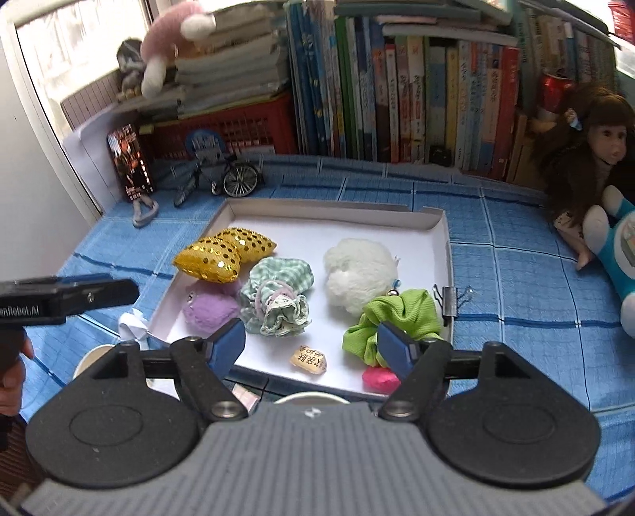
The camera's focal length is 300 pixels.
is there a gold sequin pillow here
True or false? True.
Find the small tan charm and give the pixel. (x=310, y=359)
Find the white fluffy ball. Give the pixel, then the depth in m. (x=357, y=273), 0.29 m
Looking at this photo, is the spot at (x=423, y=218) farther from the camera than the spot at (x=152, y=134)? True or false? False.
